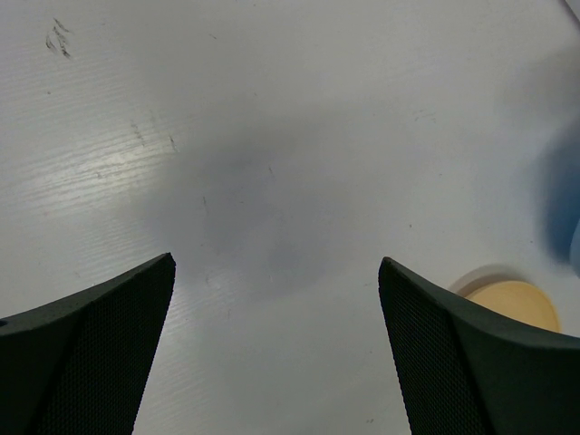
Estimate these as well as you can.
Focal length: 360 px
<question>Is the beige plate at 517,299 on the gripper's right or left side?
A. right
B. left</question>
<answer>A. right</answer>
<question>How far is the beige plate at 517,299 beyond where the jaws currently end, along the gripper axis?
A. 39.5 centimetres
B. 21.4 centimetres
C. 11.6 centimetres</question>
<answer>C. 11.6 centimetres</answer>
